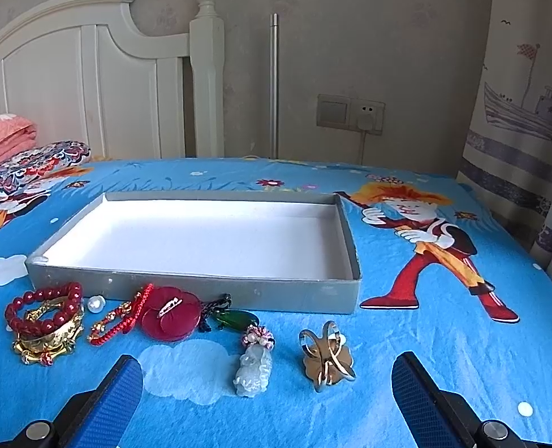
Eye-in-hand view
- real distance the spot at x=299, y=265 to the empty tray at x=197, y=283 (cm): 10
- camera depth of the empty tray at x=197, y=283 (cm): 25
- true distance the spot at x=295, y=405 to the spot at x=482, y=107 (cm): 64
